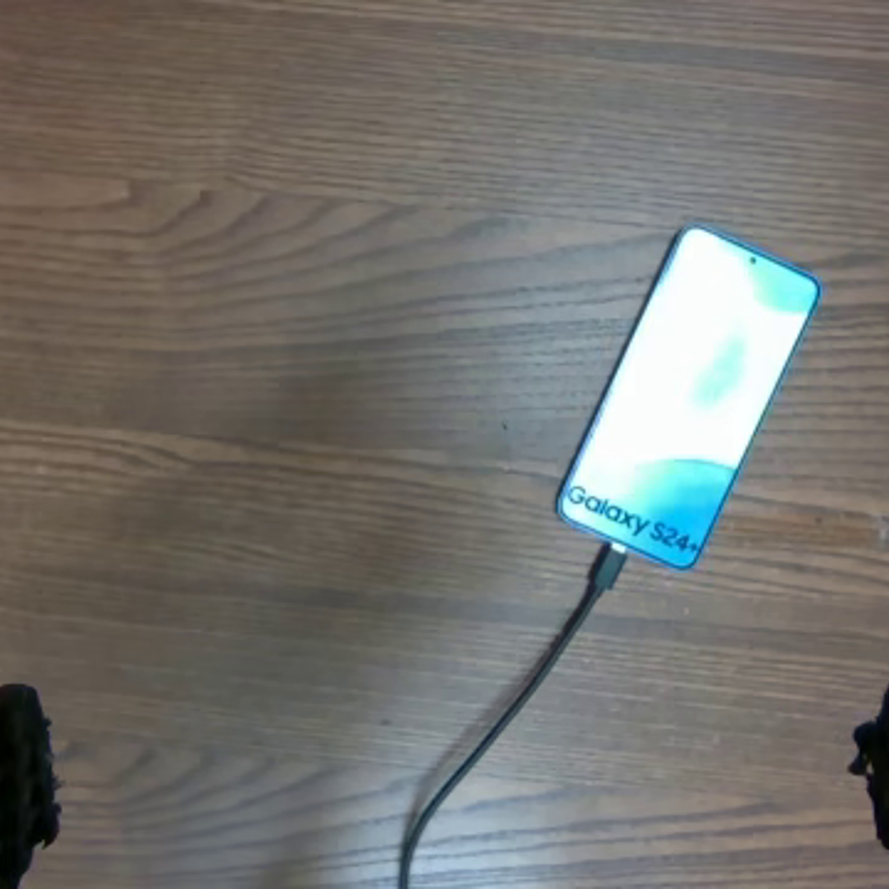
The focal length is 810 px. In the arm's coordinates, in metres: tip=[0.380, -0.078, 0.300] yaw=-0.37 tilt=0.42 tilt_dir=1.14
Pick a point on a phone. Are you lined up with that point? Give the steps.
Phone: pixel (729, 304)
Where the gripper would land: (419, 493)
Offset right in the image ≈ 0.150 m
Offset up in the image ≈ 0.095 m
Image right, in the arm's axes = (cos(yaw), sin(yaw)) = (cos(-0.37), sin(-0.37)) = (0.932, -0.362)
Image up, in the arm's axes = (-sin(yaw), cos(yaw)) = (0.362, 0.932)
Move = offset right × image right + offset up × image up = 0.150 × (0.932, -0.362) + 0.095 × (0.362, 0.932) = (0.174, 0.034) m
New position = tip + move = (0.380, -0.078) + (0.174, 0.034) = (0.554, -0.044) m
Distance to move = √(0.174² + 0.034²) = 0.177 m
Lined up (within 0.02 m)? 0.177 ≥ 0.02, so no
